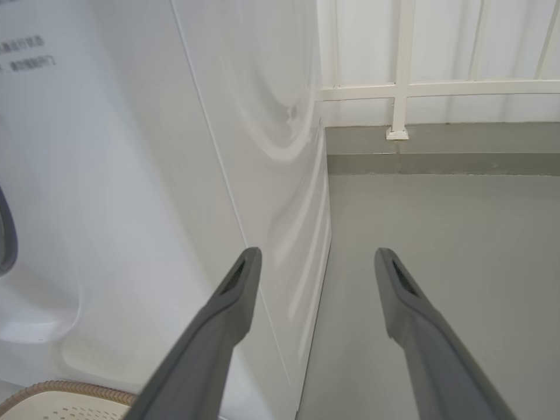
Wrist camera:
Which of the two, point column 291, row 227 or point column 526, row 46, is further from the camera?
Answer:
point column 526, row 46
For this image, determine the depth of point column 400, row 184.
Answer:
0.928 metres
How far is the white railing at column 403, row 88 from where the picture was taken?
Answer:
0.980 metres
Estimate the distance between the camera and point column 128, row 358.
Answer:
0.272 metres
Which has more distance from the camera: point column 46, row 28 or point column 72, row 293?
Answer:
point column 72, row 293
depth of point column 352, row 41
Answer:
1.034 metres
From the white railing at column 403, row 88, how far is point column 128, row 358?
Answer:
1.068 metres
